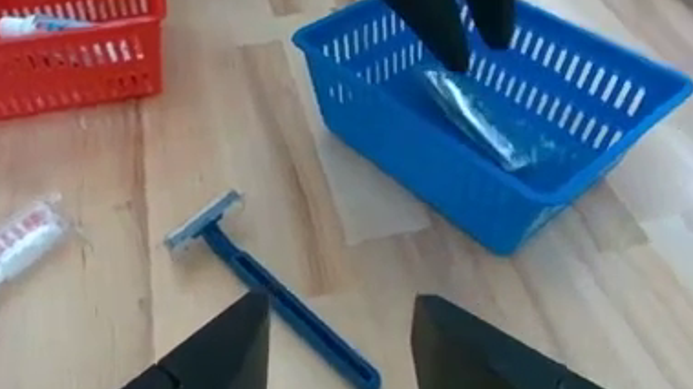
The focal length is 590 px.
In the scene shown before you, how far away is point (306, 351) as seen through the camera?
24.0 centimetres

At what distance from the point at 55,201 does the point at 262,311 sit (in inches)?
9.44

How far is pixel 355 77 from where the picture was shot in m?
0.274

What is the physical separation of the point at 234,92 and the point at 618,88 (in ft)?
0.677

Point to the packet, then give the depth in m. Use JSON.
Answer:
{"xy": [485, 123], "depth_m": 0.323}

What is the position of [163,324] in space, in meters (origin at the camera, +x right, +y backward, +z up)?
(-0.078, -0.246, -0.055)

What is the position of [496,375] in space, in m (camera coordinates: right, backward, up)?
(0.018, -0.073, -0.022)

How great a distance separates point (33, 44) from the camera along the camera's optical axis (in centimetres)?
29.9

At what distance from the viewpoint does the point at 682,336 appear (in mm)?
250

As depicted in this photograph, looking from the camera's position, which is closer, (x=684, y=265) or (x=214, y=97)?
(x=684, y=265)

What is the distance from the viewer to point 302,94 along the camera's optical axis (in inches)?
13.95

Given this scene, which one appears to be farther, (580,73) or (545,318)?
(580,73)

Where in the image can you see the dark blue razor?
[273,293]

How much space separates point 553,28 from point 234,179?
178 millimetres

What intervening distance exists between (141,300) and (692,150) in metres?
0.290

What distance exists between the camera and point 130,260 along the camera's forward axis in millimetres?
268

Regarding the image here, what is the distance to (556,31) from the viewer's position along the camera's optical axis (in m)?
0.308

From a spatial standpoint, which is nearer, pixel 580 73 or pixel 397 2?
pixel 397 2

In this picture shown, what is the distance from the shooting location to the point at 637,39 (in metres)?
0.397
